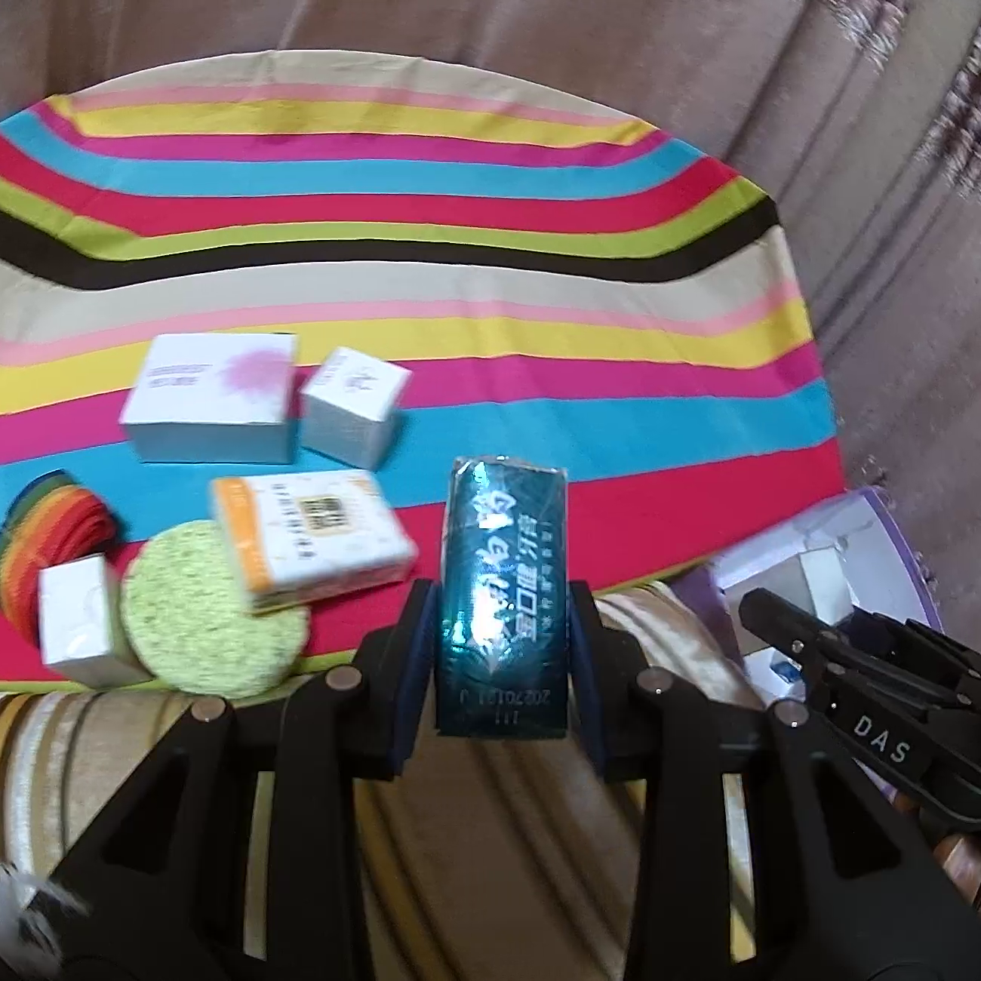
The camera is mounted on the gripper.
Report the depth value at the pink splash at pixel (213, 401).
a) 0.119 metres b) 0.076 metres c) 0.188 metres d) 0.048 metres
c
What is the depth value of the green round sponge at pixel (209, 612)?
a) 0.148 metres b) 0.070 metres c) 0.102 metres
a
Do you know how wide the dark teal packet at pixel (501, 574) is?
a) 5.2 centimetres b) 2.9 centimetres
b
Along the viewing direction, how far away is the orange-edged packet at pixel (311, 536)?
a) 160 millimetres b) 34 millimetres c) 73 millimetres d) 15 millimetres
a
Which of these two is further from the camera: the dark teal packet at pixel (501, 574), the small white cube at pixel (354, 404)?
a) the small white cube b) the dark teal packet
a
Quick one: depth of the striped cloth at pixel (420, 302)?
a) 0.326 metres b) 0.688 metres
a
